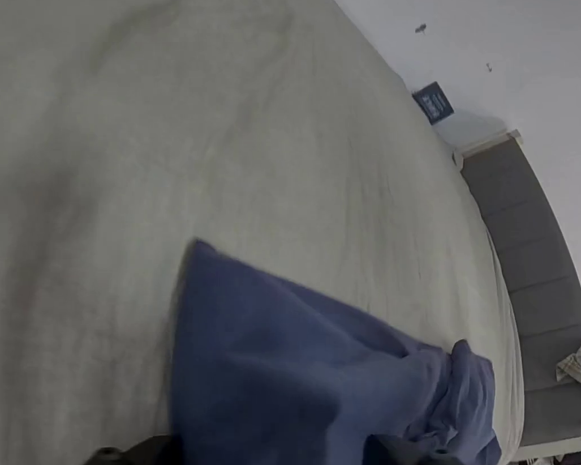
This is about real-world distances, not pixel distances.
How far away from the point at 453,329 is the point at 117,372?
448mm

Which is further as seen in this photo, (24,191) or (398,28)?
(398,28)

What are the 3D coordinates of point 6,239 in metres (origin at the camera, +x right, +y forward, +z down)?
(-0.085, 0.073, -0.003)

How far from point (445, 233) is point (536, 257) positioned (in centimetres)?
64.6

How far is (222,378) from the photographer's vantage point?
112 mm

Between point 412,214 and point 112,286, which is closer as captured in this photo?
point 112,286

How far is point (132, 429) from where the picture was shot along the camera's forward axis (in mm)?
78

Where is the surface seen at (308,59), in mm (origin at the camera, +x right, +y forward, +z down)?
(21, 326, -191)

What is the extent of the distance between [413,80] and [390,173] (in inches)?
36.47

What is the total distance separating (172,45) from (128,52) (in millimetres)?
35

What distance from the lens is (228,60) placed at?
20.3cm

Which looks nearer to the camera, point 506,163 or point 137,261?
point 137,261

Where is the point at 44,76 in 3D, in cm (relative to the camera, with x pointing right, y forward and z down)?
(-9.8, 9.9, -7.1)

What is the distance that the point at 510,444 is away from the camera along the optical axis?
1.939 feet

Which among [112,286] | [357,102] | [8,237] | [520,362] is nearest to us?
[8,237]

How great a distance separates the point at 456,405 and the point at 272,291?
24.6 cm

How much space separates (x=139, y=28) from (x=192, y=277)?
0.148 m

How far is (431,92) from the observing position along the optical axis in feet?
3.671

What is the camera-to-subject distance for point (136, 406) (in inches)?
3.27

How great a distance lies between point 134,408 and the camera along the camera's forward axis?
0.271 feet

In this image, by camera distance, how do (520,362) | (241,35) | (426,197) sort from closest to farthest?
1. (241,35)
2. (426,197)
3. (520,362)

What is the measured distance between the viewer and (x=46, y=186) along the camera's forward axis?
8.9 centimetres

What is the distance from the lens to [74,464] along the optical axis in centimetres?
6.0
